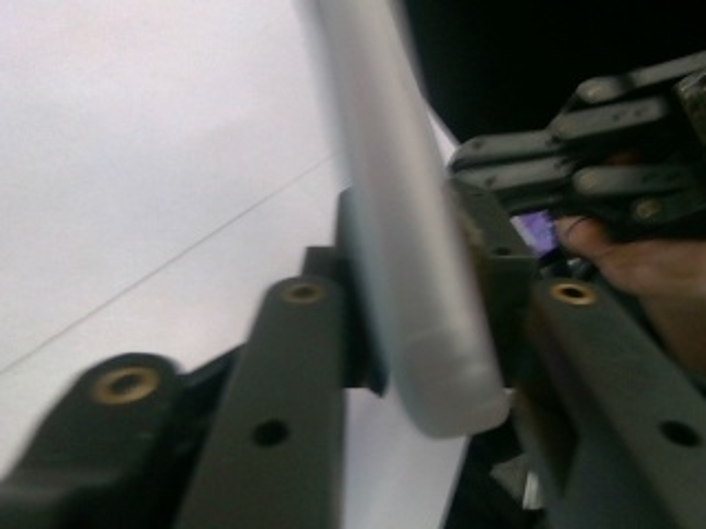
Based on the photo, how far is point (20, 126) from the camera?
209 millimetres

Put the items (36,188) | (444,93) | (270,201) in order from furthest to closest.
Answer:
(444,93), (270,201), (36,188)

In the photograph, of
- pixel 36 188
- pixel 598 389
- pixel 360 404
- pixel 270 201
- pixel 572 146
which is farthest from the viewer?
pixel 270 201

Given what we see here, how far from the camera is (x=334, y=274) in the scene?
0.098m

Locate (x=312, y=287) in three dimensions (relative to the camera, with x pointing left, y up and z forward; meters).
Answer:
(0.007, -0.004, 0.088)

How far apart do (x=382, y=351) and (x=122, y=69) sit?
0.245 m

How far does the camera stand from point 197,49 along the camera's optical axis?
30.5 centimetres

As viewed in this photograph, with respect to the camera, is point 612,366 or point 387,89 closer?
point 612,366

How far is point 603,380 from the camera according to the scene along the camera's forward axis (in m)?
0.060

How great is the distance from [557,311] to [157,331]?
0.177m

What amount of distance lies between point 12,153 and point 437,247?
7.83 inches

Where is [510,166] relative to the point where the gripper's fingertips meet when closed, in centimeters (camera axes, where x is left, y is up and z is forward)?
(-4.4, 2.9, 5.6)

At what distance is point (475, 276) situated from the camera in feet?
0.278

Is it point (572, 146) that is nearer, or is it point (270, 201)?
point (572, 146)

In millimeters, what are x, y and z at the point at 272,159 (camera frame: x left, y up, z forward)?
(50, 66, 306)

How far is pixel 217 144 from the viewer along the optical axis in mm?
281

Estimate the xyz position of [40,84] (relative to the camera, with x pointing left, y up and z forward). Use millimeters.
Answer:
(141, 82, 224)

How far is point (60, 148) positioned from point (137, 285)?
0.070 m

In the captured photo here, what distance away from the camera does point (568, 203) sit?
0.167m

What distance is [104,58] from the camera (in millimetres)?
254

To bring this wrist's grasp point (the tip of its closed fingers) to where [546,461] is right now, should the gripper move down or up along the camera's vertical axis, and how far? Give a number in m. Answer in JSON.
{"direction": "down", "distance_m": 0.035}

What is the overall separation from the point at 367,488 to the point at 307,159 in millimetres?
209

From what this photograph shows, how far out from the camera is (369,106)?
88 mm

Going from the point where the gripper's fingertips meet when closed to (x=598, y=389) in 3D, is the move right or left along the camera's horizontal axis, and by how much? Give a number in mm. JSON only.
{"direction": "right", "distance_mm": 21}

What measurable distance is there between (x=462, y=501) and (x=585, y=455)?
0.842ft

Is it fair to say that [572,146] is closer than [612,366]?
No

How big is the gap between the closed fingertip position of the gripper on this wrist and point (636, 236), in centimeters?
10.9
